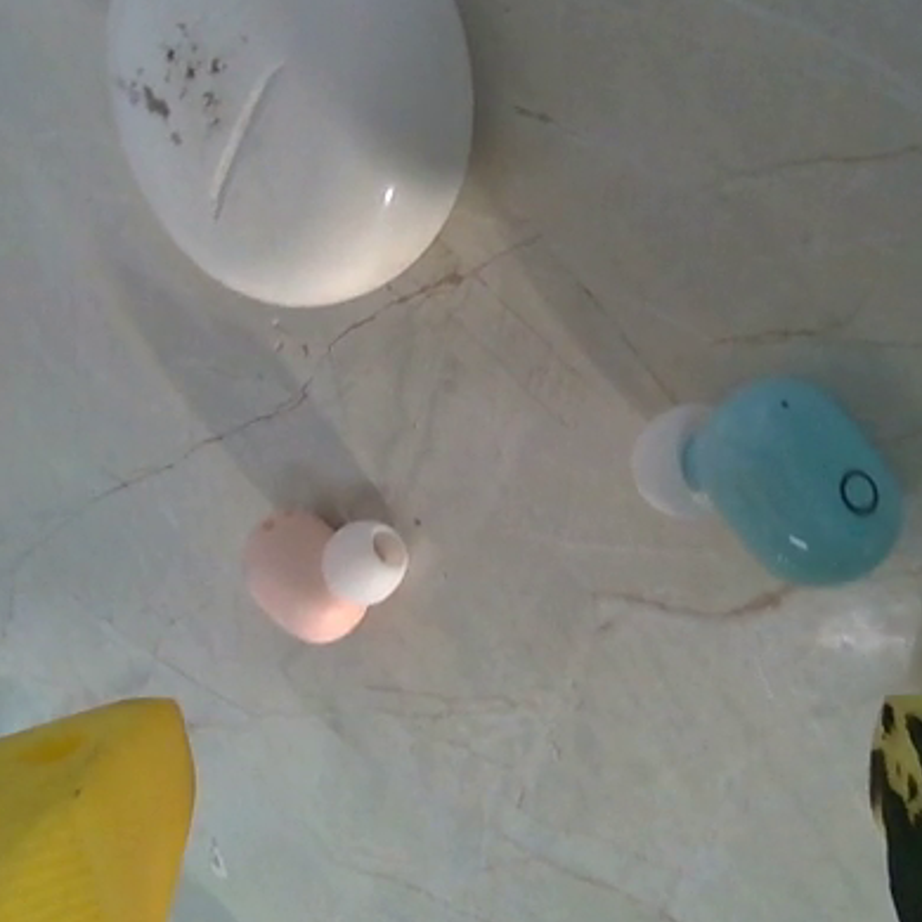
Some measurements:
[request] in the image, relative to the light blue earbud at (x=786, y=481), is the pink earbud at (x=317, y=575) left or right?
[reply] left
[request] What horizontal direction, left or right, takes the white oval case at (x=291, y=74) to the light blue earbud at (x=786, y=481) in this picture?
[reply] right
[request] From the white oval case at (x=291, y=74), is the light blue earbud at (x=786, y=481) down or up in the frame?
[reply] down
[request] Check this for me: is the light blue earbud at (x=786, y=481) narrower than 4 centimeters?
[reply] yes
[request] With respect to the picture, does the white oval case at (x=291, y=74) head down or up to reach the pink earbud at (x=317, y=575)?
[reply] down
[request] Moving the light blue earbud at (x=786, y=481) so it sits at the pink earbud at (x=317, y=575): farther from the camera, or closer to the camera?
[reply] farther
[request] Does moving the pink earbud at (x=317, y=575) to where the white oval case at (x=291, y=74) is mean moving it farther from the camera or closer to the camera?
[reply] closer
